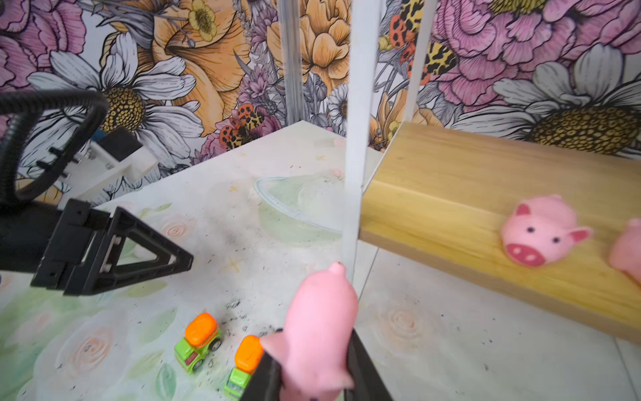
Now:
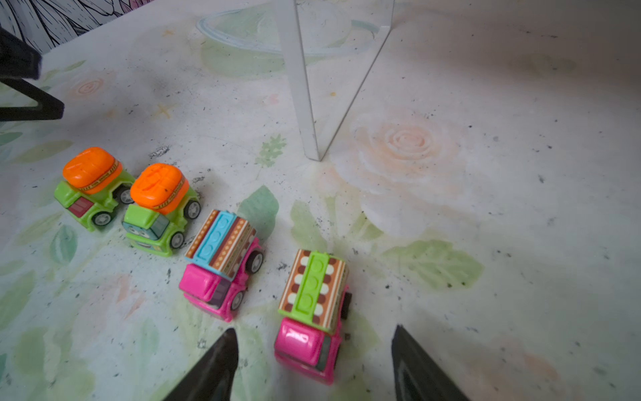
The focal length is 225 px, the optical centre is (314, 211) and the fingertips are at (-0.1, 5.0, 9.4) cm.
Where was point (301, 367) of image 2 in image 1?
out of view
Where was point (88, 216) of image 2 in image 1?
[193, 364]
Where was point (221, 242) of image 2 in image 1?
out of view
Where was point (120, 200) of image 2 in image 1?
[211, 349]
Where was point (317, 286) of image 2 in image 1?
out of view
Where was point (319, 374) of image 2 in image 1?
out of view
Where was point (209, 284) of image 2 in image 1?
out of view
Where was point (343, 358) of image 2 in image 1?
out of view
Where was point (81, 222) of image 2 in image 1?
[187, 369]
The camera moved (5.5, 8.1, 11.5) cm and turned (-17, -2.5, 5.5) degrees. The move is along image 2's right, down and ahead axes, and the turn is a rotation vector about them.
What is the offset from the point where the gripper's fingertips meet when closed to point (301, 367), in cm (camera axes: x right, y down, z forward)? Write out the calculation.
Match in image 1: out of view, so can't triangulate
Depth ≈ 9.9 cm
Right of the camera ≈ -0.6 cm
Down from the camera ≈ 6.4 cm
From the fingertips = (right, down, depth) - fingertips = (-0.6, 6.4, 9.9) - (-0.1, 5.0, 9.4) = (-0.5, 1.4, 0.5) cm
Between the fingers? maybe
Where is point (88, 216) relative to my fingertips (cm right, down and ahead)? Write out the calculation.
Match in image 1: (193, 364)
Lens distortion: small
Corrected for the turn = (193, 364) rotated by (17, 2.5, -5.5) degrees = (231, 287)
Disparity in x = 231 - 88 = 143 px
Pixels from centre = 231 - 314 = -83 px
Depth = (focal length · move right - pixels from centre · move ahead) / disparity = (225 · 5.5 - (-83) · 11.5) / 143 = (1237.5 - (-954.5)) / 143 = 2192 / 143 = 15.3 cm
Right of the camera = (x - centre x) · depth / focal length = (88 - 314) · 15.3 / 225 = -15.4 cm
Down from the camera = (y - centre y) · depth / focal length = (216 - 211) · 15.3 / 225 = 0.3 cm
From the fingertips = (right, down, depth) - fingertips = (-15.4, 0.3, 15.3) - (-0.1, 5.0, 9.4) = (-15.3, -4.7, 5.9) cm
Between the fingers? no
